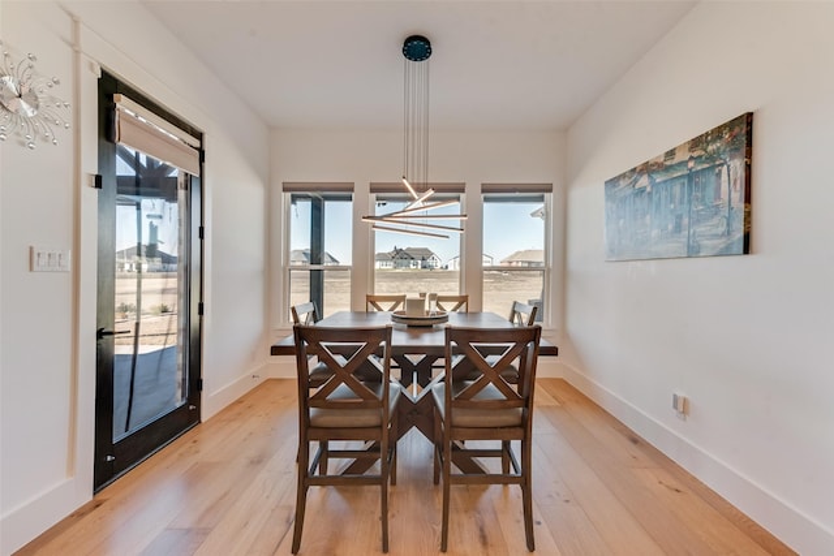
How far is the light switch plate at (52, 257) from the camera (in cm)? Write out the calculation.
Endpoints: (28, 259), (70, 259)
Real size ≈ 19.6 cm
Size in pixels = 70 - 28 = 42 px
Focal length ≈ 360 px
Depth = focal length * real size / size in pixels = 360 * 19.6 / 42 = 168.0 cm
